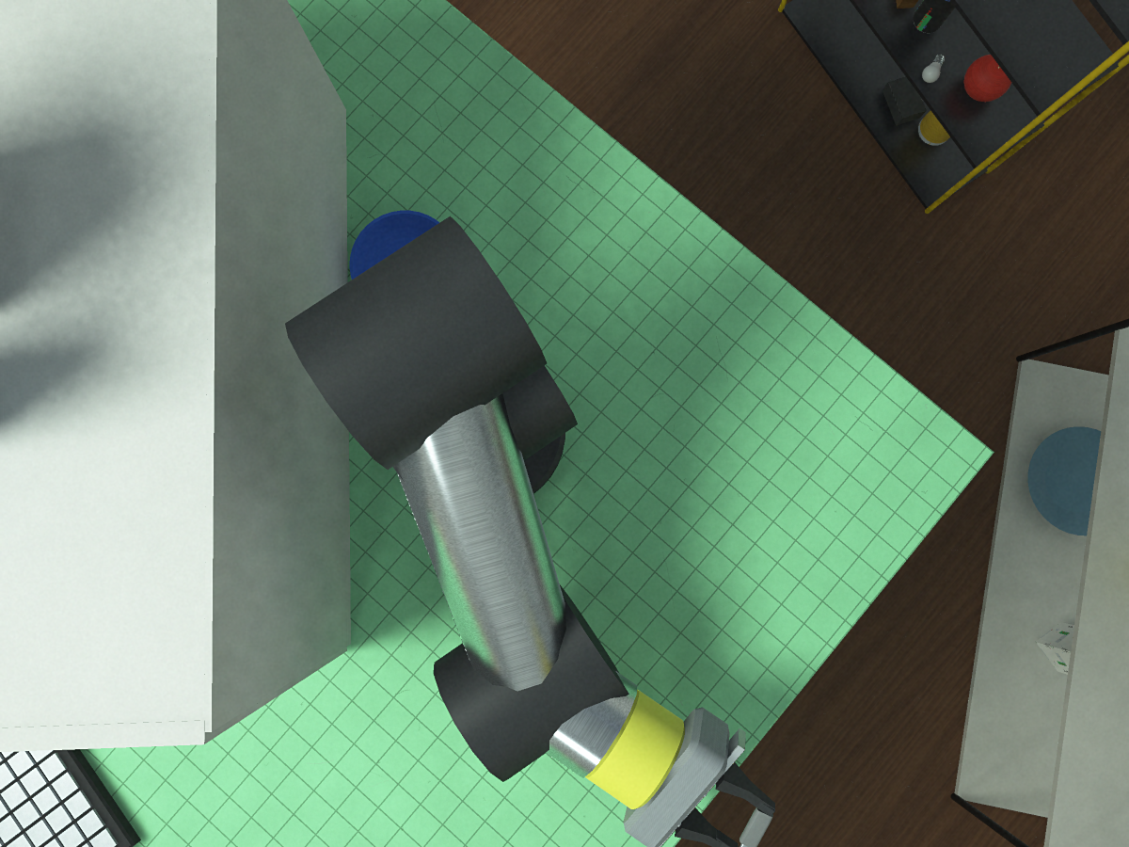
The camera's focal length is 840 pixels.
1. Quick one: depth of the spot at (1042,76)? Round it.
Estimated at 131 centimetres.
2. Find the distance between the spot at (199,439) and the camera. Round it.
46 centimetres, roughly.
3. How far from the camera would you say the spot at (310,518) is? Round it.
Approximately 63 centimetres.
4. From the viewpoint of this shot, is the spot at (344,523) under 35 centimetres away? Answer yes or no.
No.
5. So which is further, the spot at (69,234) or the spot at (26,804)?
The spot at (26,804) is further.
